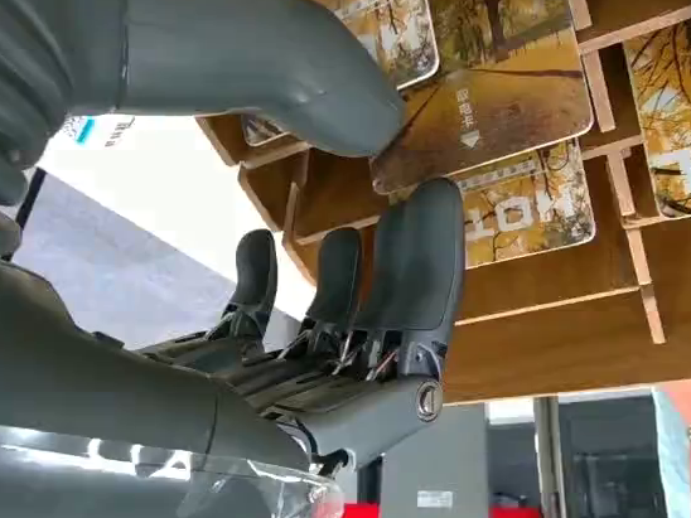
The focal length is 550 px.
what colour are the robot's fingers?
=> The fingers are dark grey.
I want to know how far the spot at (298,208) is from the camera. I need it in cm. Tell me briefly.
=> 19.0cm or so.
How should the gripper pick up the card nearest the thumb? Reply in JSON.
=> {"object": "card", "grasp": "pinch the flat faces between thumb and fingertip", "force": "light", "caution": "avoid bending it or catching the wooden dividers"}
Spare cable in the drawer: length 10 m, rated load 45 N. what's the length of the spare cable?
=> The spare cable is 10 m long.
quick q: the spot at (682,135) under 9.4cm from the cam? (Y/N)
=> N
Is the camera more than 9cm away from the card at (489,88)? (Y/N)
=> Y
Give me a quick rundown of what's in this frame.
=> A dark grey robotic hand is reaching toward some rounded-corner cards with autumn tree pictures on them. The cards sit in a slotted brown wooden holder on a white surface. There's a grey floor on the left and some dark and red items in the background at the bottom right.
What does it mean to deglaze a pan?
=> Adding liquid to loosen the browned bits
